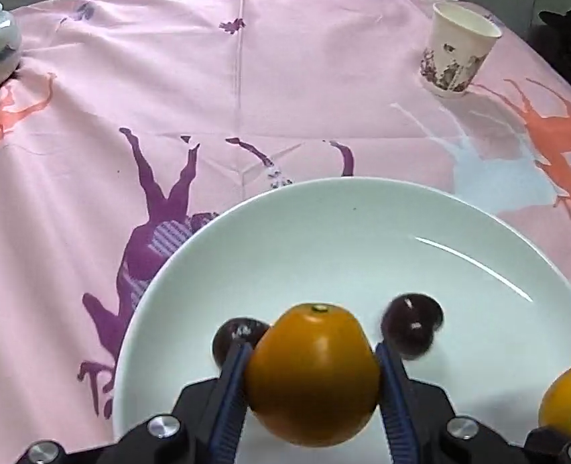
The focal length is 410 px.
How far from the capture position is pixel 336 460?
0.168 metres

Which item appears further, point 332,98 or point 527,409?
point 332,98

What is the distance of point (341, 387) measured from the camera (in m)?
0.098

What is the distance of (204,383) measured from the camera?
99mm

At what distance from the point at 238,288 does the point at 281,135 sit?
0.489 feet

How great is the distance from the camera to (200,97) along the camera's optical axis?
0.344m

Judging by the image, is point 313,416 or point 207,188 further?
point 207,188

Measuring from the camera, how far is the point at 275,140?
31.0 cm

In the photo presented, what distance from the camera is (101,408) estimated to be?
0.175 metres

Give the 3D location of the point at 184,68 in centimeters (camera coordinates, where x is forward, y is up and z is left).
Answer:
(37.1, 15.8, 9.9)

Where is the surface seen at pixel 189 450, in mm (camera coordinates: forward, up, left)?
(74, -44, 20)

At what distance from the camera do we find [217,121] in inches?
12.75

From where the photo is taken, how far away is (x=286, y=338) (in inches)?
4.08

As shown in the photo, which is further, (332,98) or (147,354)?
(332,98)

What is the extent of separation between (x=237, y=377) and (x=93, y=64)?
389 mm

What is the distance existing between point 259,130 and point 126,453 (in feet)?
0.919

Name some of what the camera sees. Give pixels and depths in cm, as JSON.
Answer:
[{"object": "white plate", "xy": [346, 235], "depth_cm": 23.8}, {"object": "paper cup", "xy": [461, 51], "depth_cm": 33.4}, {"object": "orange", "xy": [312, 383], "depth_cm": 9.7}]

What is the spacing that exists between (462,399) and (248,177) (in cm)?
19.3
